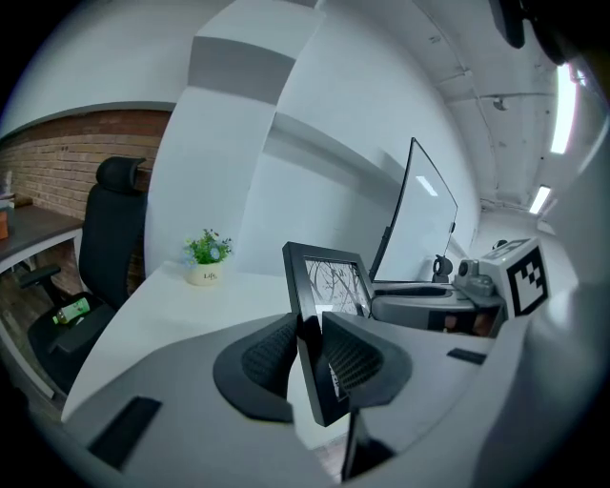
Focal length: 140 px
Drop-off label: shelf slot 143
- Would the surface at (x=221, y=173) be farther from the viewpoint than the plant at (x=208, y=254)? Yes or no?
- yes
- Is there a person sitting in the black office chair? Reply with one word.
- No
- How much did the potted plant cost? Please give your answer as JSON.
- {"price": null, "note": "can't tell from the photo"}
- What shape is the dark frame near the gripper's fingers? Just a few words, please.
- A flat rectangle
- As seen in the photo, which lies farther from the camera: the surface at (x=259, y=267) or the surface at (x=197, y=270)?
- the surface at (x=259, y=267)
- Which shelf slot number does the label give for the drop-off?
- The label gives shelf slot 143.
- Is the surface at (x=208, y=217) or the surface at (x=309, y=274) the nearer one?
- the surface at (x=309, y=274)
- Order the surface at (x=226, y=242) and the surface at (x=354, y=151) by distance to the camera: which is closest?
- the surface at (x=226, y=242)
